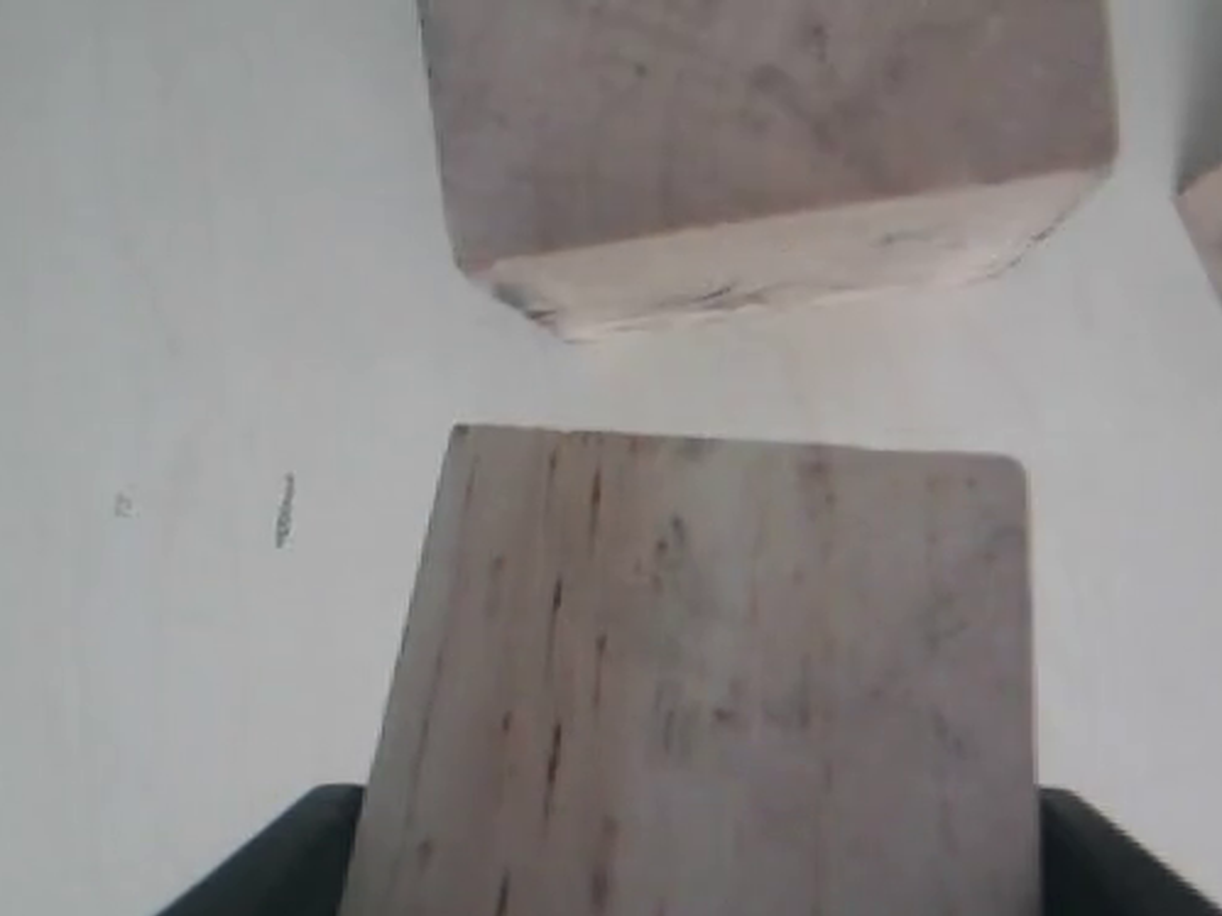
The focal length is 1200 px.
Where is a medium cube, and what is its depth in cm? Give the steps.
Pixel: (699, 760)
Endpoints: (384, 727), (1035, 783)
Apparent size = sqrt((1035 - 384)**2 + (783 - 727)**2) = 653 px
Actual size ~ 5.3 cm
Depth = focal length * actual size / apparent size = 1200 * 5.3 / 653 = 9.7 cm
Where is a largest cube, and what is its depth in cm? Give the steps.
Pixel: (760, 150)
Endpoints: (442, 170), (1108, 170)
Apparent size = 1108 - 442 = 666 px
Actual size ~ 7.7 cm
Depth = focal length * actual size / apparent size = 1200 * 7.7 / 666 = 13.9 cm
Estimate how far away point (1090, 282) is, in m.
0.213
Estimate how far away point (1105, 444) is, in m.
0.215
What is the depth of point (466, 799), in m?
0.096
